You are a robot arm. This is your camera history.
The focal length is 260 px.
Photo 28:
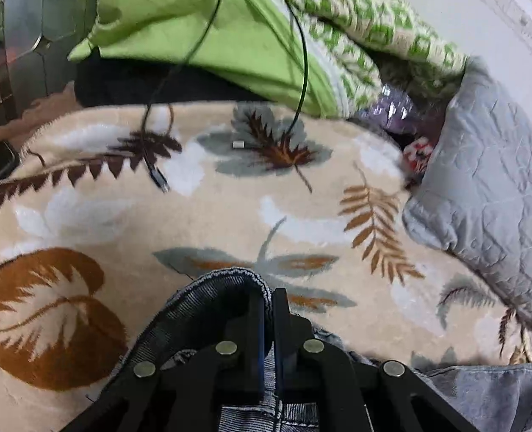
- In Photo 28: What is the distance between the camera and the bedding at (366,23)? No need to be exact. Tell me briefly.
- 279 millimeters or so.
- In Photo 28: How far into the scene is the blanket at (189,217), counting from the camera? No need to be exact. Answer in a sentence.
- Its depth is about 227 millimeters.
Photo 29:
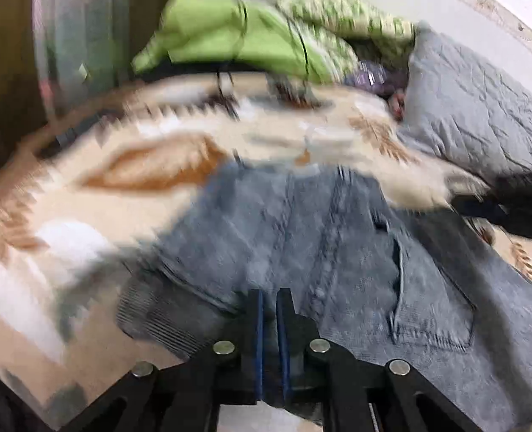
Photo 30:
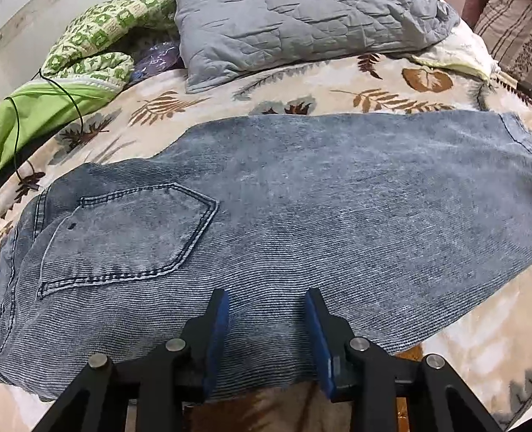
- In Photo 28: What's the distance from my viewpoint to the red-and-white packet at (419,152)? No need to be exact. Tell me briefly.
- 439 millimeters, roughly.
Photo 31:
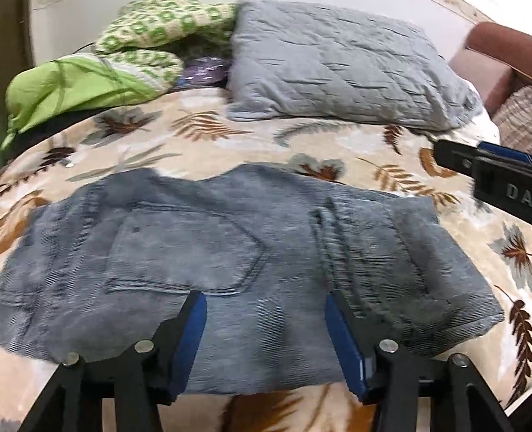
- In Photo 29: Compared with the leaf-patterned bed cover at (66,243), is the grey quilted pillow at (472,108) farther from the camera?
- Yes.
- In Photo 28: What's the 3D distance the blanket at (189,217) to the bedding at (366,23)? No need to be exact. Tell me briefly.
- About 356 millimeters, straight-line.
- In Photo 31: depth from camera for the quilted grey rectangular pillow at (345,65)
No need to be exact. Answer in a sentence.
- I'd say 474 millimeters.
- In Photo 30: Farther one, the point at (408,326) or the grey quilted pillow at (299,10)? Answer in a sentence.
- I'd go with the grey quilted pillow at (299,10).
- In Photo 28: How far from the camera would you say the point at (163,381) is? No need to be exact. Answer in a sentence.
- It's about 60 millimeters away.
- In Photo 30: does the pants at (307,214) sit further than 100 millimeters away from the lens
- Yes.
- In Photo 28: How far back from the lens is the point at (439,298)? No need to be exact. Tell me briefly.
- 295 millimeters from the camera.
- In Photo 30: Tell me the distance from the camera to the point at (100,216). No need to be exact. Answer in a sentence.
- I'd say 175 millimeters.
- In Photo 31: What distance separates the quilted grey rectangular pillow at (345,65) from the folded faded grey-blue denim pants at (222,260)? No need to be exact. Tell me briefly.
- Roughly 495 millimeters in a straight line.
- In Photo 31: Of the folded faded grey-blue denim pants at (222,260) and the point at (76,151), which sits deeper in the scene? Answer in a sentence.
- That's the point at (76,151).
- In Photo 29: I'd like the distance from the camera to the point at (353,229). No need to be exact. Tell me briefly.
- 179 millimeters from the camera.
